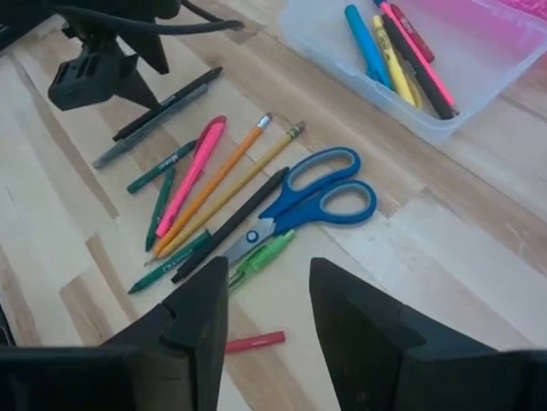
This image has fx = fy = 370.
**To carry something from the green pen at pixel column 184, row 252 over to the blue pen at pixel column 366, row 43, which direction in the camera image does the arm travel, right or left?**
right

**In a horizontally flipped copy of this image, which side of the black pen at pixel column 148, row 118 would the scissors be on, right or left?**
left

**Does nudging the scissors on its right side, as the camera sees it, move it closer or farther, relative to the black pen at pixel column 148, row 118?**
closer

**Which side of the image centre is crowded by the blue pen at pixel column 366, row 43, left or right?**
right

